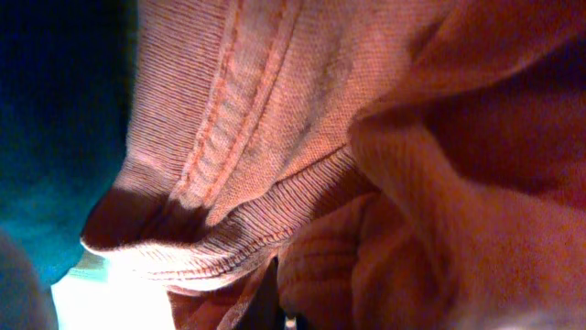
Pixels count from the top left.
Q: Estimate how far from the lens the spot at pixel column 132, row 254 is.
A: I'd say 0.10 meters.
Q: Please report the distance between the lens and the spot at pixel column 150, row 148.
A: Around 0.08 meters.
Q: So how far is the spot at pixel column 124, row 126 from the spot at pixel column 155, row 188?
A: Estimated: 0.02 meters.
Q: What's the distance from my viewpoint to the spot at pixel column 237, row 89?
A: Its depth is about 0.07 meters.
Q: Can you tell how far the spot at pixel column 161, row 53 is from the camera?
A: That's 0.07 meters.
